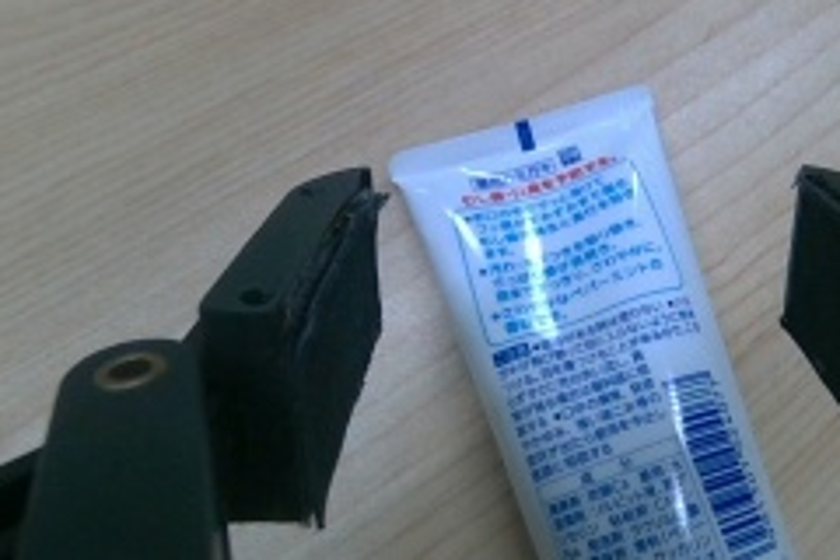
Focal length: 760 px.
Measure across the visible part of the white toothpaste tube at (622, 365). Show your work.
Physical size ≈ 4.6 cm
Endpoints: (488, 408), (718, 336)
Size in pixels = √((718 − 488)² + (408 − 336)²) = 241 px
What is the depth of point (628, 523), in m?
0.127
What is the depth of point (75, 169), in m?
0.173
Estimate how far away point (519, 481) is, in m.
0.139
